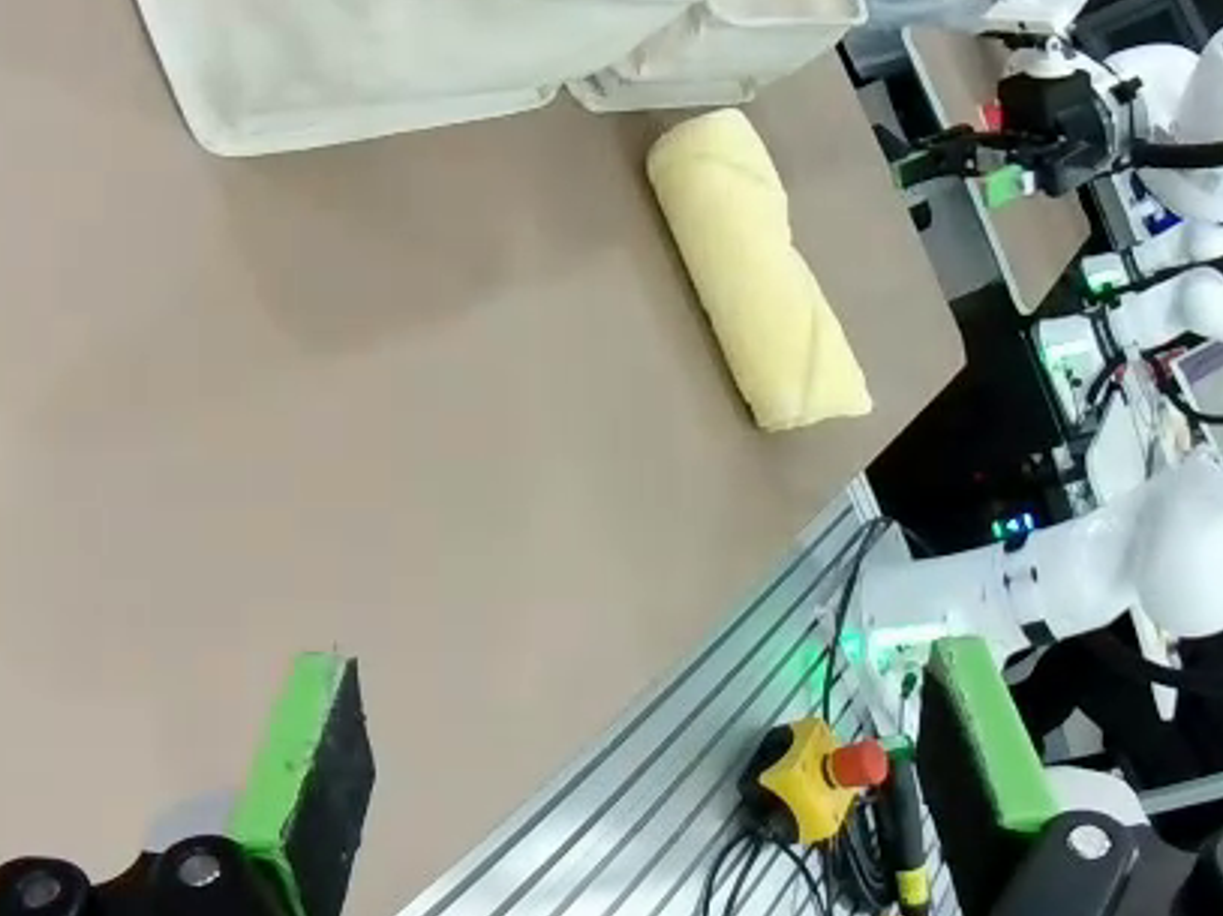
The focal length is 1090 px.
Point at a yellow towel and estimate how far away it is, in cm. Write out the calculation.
Position in the image: (722, 196)
Endpoints: (689, 120), (817, 421)
Size in the image = √((817 − 689)² + (421 − 120)²) = 327 px
Physical size ≈ 21.2 cm
Depth = focal length × physical size / size in the image = 1090 × 21.2 / 327 = 70.7 cm
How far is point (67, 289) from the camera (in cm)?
36.3
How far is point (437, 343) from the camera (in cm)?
51.6
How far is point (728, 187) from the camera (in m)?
0.688
